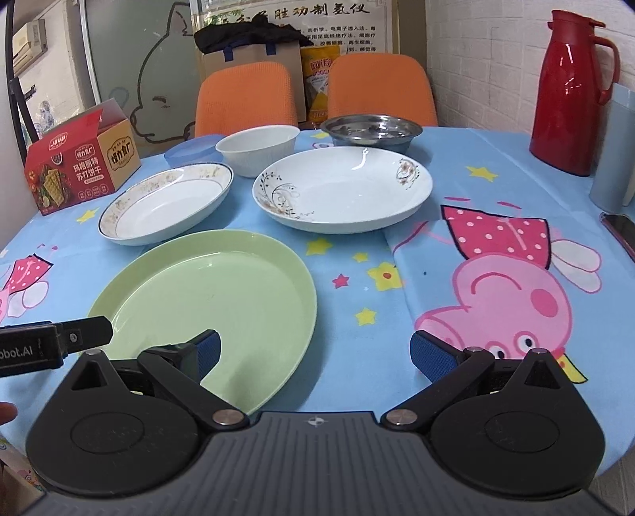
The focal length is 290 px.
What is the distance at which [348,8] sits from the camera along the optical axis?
96.8 cm

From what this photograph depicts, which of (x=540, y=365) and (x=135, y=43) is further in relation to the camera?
(x=135, y=43)

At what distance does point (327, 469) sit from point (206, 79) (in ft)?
3.587

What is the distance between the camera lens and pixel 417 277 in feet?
0.671

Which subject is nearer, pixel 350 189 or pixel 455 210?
pixel 455 210

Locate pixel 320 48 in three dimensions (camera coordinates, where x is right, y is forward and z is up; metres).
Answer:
(0.021, 1.072, 0.930)

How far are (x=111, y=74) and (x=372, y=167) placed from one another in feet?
5.608

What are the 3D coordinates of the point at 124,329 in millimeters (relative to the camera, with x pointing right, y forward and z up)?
(-149, 190, -54)

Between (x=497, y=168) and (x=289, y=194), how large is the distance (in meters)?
0.301

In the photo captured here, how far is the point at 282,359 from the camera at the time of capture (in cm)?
16.5

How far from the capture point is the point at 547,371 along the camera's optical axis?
0.064 meters

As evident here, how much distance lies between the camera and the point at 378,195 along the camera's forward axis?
0.996ft

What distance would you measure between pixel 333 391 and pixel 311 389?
12mm

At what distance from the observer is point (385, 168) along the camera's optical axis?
0.328 m

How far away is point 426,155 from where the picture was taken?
1.281 ft

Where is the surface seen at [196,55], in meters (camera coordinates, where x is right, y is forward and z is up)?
(-0.581, 1.107, 0.989)

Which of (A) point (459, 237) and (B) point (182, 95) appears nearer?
(A) point (459, 237)

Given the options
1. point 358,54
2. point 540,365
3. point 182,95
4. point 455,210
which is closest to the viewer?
point 540,365

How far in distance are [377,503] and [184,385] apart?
5.4 centimetres

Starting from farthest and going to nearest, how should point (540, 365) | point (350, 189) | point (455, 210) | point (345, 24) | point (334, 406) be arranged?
point (345, 24) → point (350, 189) → point (455, 210) → point (334, 406) → point (540, 365)

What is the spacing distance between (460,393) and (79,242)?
434 mm

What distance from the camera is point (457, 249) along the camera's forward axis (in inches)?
9.03

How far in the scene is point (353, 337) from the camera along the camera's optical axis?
17.7cm
